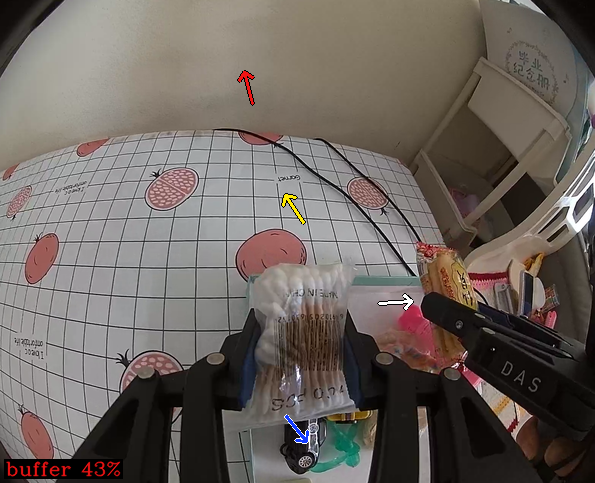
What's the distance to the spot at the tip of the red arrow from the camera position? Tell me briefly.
Estimated at 11.6 in.
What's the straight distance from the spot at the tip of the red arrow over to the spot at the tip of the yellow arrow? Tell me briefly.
It comes to 9.1 in.
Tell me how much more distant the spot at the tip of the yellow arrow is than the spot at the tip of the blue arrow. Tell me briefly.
Estimated 6.0 in.
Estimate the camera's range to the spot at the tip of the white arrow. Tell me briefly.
9.0 in or so.
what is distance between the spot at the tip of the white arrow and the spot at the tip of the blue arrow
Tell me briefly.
Straight line: 7.0 in.
